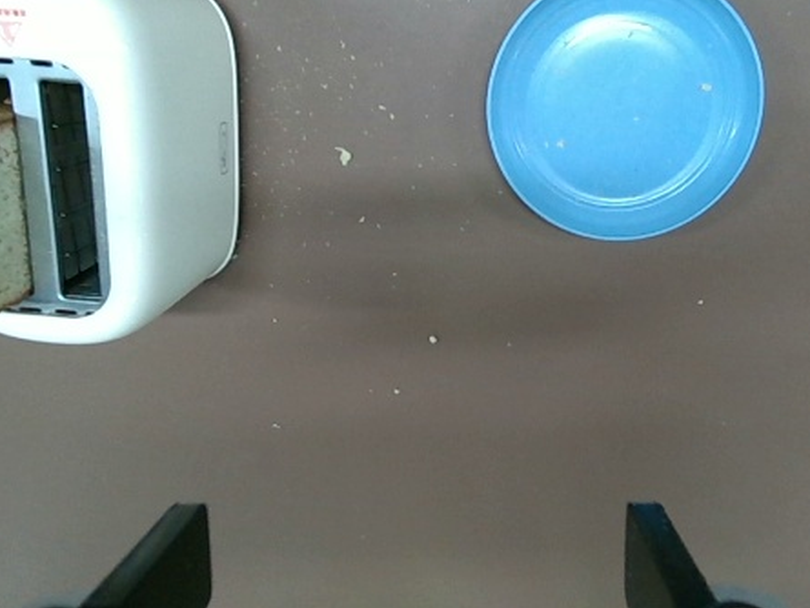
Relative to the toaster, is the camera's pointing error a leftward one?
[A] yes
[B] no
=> B
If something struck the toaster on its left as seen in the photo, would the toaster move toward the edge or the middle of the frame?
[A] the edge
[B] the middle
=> B
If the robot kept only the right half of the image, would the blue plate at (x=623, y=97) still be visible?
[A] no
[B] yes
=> B
